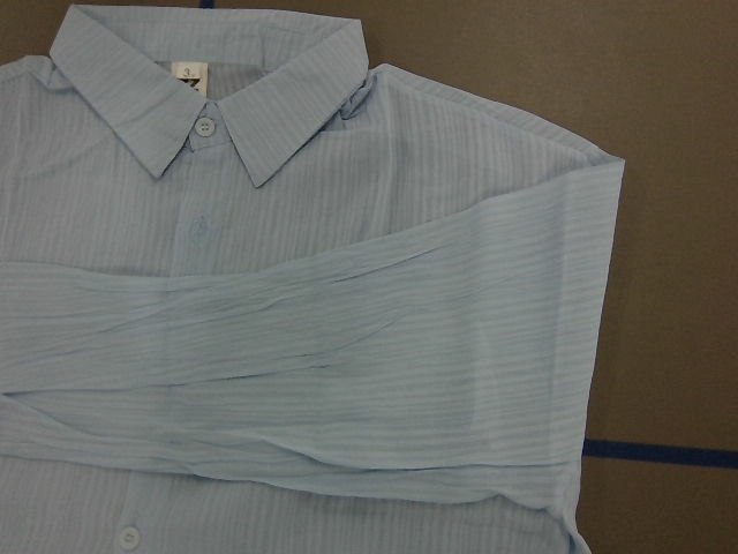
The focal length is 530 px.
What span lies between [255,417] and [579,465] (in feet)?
0.616

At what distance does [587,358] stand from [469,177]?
0.129 metres

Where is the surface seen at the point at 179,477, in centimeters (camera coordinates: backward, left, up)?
(-31.4, 11.3, -11.9)

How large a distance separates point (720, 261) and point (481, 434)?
0.179m

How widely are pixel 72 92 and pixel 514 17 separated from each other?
302mm

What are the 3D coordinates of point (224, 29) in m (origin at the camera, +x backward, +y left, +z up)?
(-0.357, 0.098, 0.165)

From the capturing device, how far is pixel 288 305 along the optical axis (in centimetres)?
33.0

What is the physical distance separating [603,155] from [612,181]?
26 mm

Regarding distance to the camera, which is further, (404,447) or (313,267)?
(313,267)

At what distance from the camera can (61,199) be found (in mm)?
350

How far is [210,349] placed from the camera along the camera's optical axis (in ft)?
1.072

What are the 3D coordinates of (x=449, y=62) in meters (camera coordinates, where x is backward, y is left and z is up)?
(-0.350, -0.052, 0.139)

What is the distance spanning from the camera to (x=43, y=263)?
343 millimetres

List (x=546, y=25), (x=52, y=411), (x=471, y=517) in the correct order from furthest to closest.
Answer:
(x=546, y=25) → (x=52, y=411) → (x=471, y=517)

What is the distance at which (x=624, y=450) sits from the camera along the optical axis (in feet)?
1.013

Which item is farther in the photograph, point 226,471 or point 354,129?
point 354,129

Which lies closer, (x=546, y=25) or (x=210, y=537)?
(x=210, y=537)

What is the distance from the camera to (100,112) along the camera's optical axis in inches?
13.91

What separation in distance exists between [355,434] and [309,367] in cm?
4.8

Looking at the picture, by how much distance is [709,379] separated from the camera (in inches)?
12.25

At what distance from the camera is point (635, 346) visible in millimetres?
317

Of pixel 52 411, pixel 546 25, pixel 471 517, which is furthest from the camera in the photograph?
pixel 546 25

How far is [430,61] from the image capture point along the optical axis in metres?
0.351
